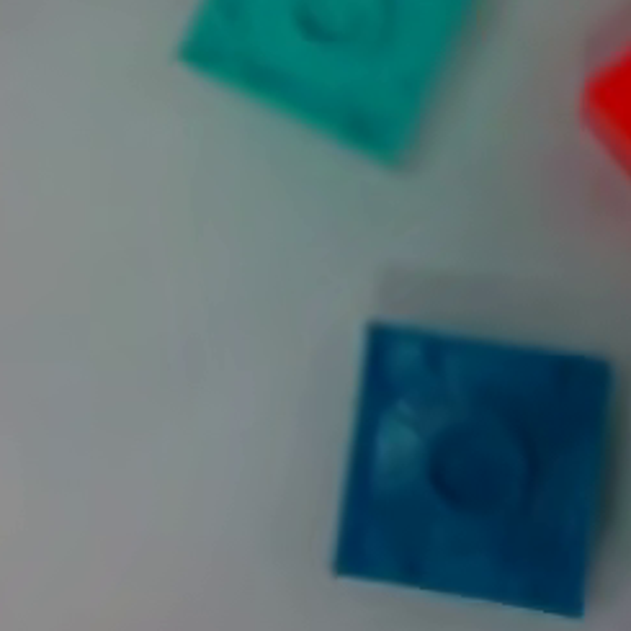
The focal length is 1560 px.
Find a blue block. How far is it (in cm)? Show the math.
Pixel: (475, 480)
Edges: (457, 593), (495, 343)
Span in the image = sqrt((495 - 457)**2 + (593 - 343)**2) = 253 px
Real span ~ 3.0 cm
Distance = focal length * real span / span in the image = 1560 * 3.0 / 253 = 18.5 cm
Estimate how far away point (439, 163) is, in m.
0.211
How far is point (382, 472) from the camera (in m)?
0.193
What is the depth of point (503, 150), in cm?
21.0
